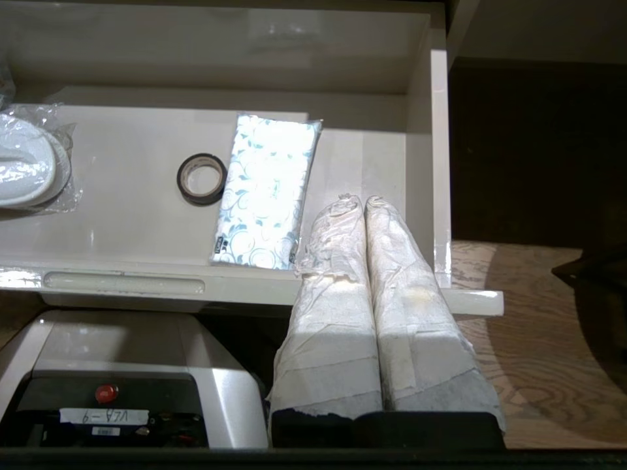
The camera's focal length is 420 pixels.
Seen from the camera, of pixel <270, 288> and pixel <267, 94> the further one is pixel <267, 94>.
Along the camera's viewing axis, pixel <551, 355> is 836 mm out.
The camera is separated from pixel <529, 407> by 813 mm.
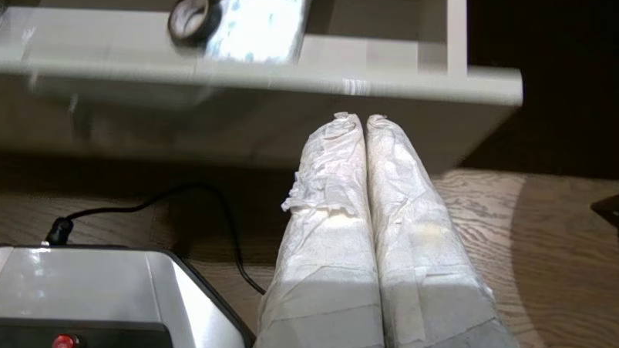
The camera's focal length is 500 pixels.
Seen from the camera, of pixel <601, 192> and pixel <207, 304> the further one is pixel <601, 192>.
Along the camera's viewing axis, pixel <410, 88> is 378 mm out.
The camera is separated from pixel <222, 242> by 902 mm.
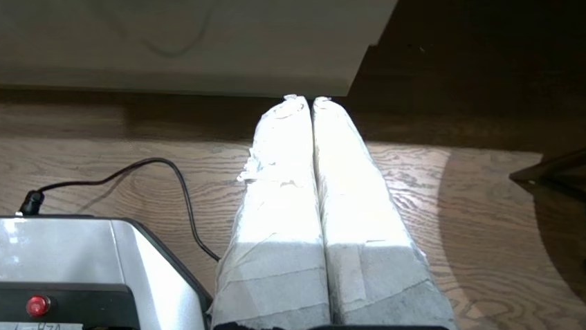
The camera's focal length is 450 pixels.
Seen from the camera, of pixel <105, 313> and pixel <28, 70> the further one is pixel <28, 70>.
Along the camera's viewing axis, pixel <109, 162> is 903 mm out.
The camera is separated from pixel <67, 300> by 608 mm.
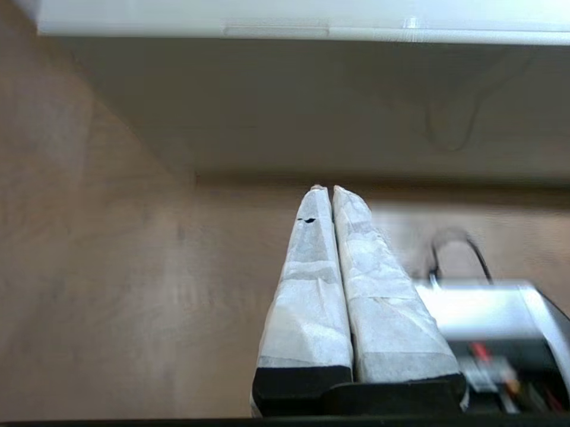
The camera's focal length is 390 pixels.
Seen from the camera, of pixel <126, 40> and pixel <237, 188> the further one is pixel <237, 188>.
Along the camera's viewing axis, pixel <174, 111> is 631 mm out.
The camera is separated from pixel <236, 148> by 790 mm.
